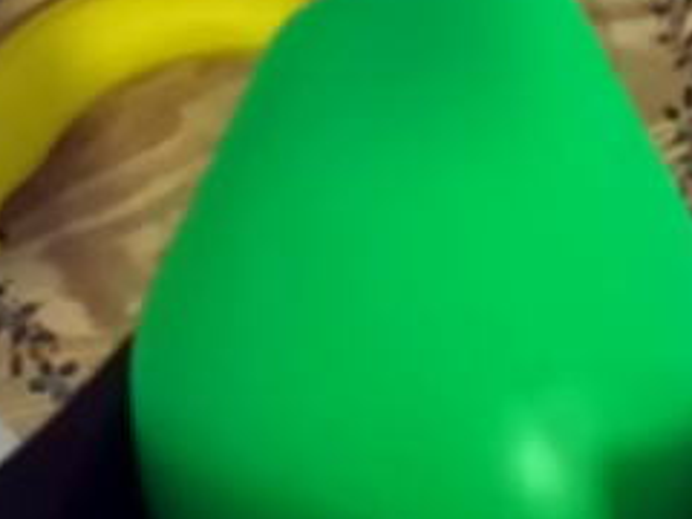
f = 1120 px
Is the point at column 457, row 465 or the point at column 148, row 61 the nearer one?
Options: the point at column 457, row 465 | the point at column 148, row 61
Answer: the point at column 457, row 465
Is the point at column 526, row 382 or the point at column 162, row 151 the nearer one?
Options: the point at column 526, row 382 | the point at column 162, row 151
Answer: the point at column 526, row 382
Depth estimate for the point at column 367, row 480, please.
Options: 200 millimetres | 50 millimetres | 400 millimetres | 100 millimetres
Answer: 100 millimetres
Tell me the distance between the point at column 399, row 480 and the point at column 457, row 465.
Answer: 5 millimetres.
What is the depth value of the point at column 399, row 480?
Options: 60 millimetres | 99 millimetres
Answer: 99 millimetres
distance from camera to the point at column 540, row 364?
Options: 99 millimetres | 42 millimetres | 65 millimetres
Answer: 99 millimetres
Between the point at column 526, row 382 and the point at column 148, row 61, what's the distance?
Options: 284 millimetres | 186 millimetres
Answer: 284 millimetres
